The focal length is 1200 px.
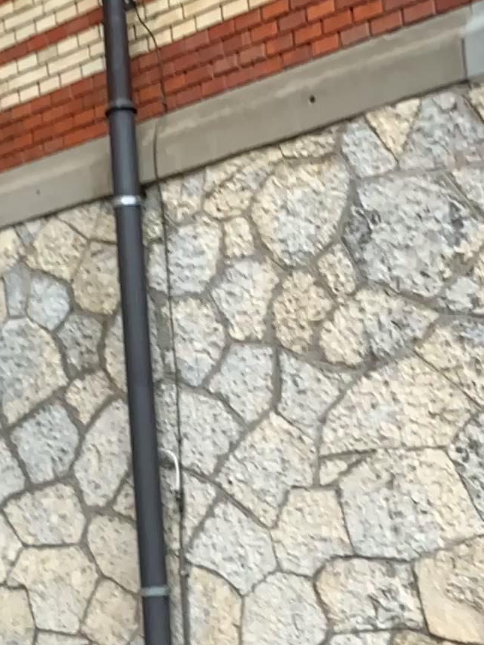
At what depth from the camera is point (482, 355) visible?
4142 millimetres

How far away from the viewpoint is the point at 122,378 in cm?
485

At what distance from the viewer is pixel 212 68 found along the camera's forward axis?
5023mm

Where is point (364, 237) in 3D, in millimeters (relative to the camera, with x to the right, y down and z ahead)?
(439, -303, 4435)

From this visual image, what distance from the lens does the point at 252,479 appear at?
15.1ft

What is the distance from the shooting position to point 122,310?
4.90 m

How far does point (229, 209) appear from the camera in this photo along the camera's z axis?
15.7ft

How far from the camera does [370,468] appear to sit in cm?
433

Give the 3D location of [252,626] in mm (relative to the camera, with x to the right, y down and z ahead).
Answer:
(41, 1153, 4525)

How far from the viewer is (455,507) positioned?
4.12 metres

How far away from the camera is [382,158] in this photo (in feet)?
14.5

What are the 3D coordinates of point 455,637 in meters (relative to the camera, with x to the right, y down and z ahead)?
(0.71, 1.06, 4.06)
